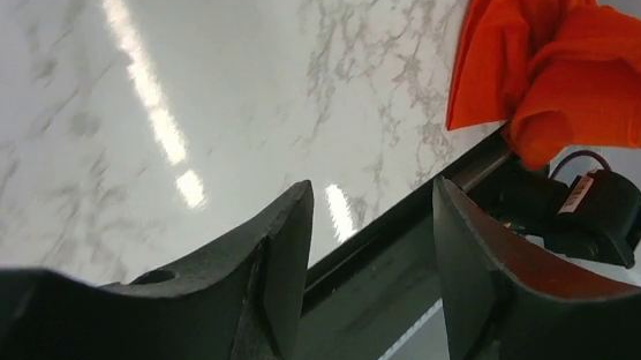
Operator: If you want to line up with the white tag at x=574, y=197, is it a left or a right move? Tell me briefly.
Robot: Right for the white tag at x=574, y=197.
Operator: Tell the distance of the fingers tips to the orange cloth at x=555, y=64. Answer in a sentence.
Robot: The orange cloth at x=555, y=64 is 12.9 in away.
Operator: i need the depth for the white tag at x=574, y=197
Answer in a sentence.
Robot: The white tag at x=574, y=197 sits about 17.3 in away.
